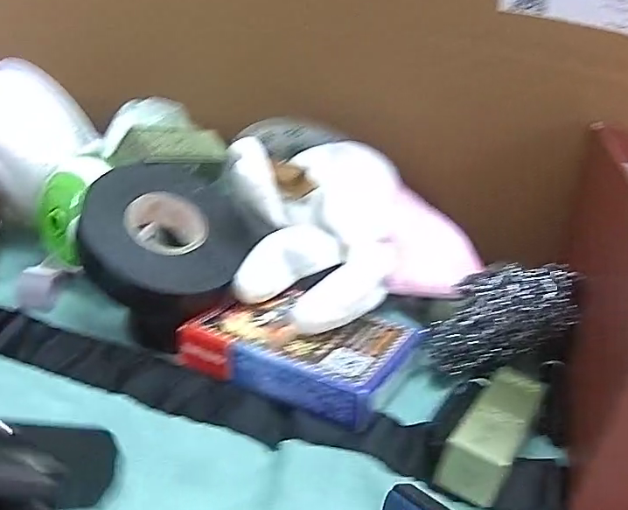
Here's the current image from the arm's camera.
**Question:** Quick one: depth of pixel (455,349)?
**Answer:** 278 mm

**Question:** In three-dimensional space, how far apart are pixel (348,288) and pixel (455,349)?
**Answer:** 54 mm

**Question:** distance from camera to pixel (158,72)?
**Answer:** 383 mm

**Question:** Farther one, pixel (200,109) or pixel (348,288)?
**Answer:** pixel (200,109)

